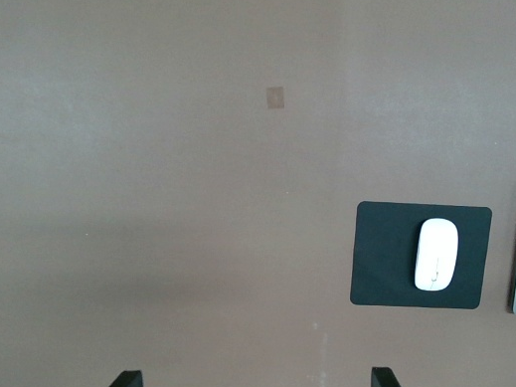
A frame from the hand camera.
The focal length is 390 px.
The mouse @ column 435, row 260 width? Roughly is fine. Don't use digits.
Six centimetres
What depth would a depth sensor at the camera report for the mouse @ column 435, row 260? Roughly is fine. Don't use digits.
Fifty-seven centimetres
